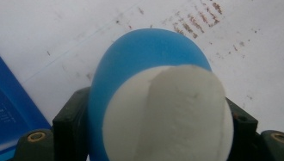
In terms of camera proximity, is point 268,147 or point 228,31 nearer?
point 268,147

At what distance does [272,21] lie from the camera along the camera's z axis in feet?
0.816

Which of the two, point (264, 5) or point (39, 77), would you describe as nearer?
point (39, 77)

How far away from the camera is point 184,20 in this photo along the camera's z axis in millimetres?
240

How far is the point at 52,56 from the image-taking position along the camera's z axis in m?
0.226

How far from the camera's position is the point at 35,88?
0.224 meters

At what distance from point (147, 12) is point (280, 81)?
18.9 cm

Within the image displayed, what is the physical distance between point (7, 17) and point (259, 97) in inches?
13.09

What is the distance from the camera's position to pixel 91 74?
9.04 inches

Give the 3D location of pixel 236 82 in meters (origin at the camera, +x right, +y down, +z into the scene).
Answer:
(0.118, 0.002, 0.244)

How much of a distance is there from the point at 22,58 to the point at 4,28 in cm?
4.5

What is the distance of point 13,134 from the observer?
0.154 m

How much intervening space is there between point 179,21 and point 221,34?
5.5 cm

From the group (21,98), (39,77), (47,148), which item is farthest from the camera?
(39,77)

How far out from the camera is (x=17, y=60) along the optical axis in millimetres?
222

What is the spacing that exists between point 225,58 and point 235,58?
1.2cm

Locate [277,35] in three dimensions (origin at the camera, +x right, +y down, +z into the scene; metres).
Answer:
(0.169, -0.056, 0.249)

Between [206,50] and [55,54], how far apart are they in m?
0.189

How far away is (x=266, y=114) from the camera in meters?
0.247

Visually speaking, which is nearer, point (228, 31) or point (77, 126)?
point (77, 126)

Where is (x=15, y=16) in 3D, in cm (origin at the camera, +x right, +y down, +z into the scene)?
(-15.7, -7.9, 22.3)

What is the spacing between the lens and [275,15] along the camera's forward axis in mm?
249

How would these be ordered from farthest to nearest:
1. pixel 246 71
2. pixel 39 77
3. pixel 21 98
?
pixel 246 71, pixel 39 77, pixel 21 98
